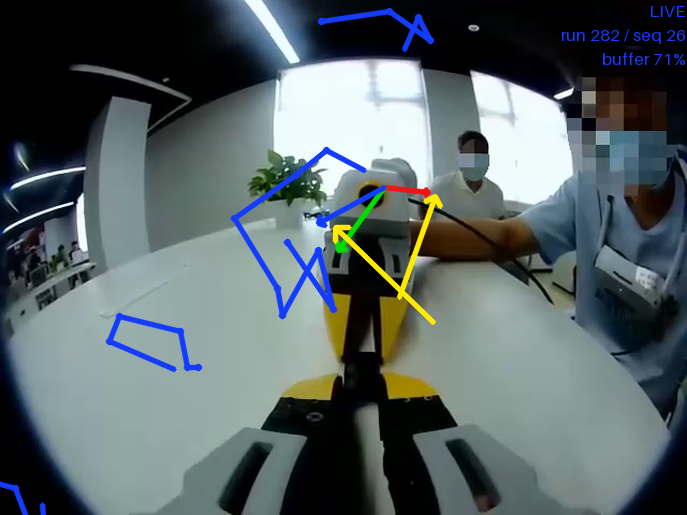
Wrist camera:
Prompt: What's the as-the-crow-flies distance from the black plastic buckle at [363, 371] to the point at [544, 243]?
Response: 36.5 cm

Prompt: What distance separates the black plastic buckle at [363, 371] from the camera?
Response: 12.8 cm

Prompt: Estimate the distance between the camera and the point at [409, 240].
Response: 23.6 cm

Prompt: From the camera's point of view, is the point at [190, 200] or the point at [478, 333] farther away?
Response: the point at [190, 200]

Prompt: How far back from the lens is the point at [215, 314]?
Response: 21.6 cm

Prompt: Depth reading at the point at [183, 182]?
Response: 228.3 cm

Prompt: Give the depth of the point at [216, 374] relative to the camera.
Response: 12.9 cm

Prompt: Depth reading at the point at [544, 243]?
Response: 28.0 cm

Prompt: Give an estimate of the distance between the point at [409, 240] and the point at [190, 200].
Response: 321.9 cm

